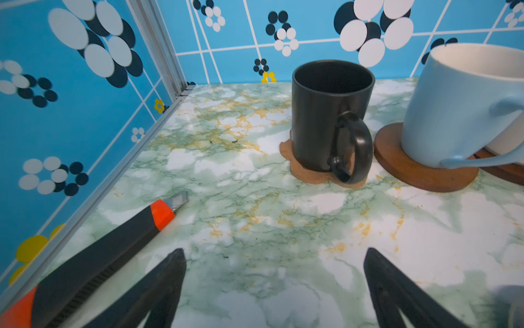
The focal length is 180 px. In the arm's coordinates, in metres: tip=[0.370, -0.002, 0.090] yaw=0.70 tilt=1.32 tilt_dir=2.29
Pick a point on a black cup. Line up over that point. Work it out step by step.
Black cup: pixel (317, 121)
Going straight down, the gripper lands at: (279, 301)
Offset right in the picture ≈ 0.045 m
Offset up in the picture ≈ 0.116 m
Picture right, in the arm's axes = (cos(yaw), sin(yaw)) = (cos(0.70), sin(0.70)) = (0.765, 0.644)
Picture up, in the arm's axes = (-sin(yaw), cos(yaw)) = (-0.644, 0.765)
Move = offset right * picture right + offset up * picture up = 0.045 * (0.765, 0.644) + 0.116 * (-0.644, 0.765) = (-0.040, 0.118) m
New position = tip + move = (0.370, -0.002) + (-0.040, 0.118) = (0.330, 0.116) m
Length of the move = sqrt((-0.040)^2 + 0.118^2) = 0.125 m
Lined up to begin with (within 0.02 m)? 0.125 >= 0.02, so no
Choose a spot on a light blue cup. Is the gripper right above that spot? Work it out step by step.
Light blue cup: pixel (466, 103)
Going straight down, the gripper lands at: (279, 301)
Offset right in the picture ≈ 0.165 m
Offset up in the picture ≈ 0.101 m
Picture right, in the arm's axes = (cos(yaw), sin(yaw)) = (cos(0.70), sin(0.70)) = (0.765, 0.644)
Picture up, in the arm's axes = (-sin(yaw), cos(yaw)) = (-0.644, 0.765)
Move = offset right * picture right + offset up * picture up = 0.165 * (0.765, 0.644) + 0.101 * (-0.644, 0.765) = (0.061, 0.184) m
New position = tip + move = (0.370, -0.002) + (0.061, 0.184) = (0.431, 0.182) m
Length of the move = sqrt(0.061^2 + 0.184^2) = 0.194 m
Lined up (within 0.02 m)? 0.194 >= 0.02, so no
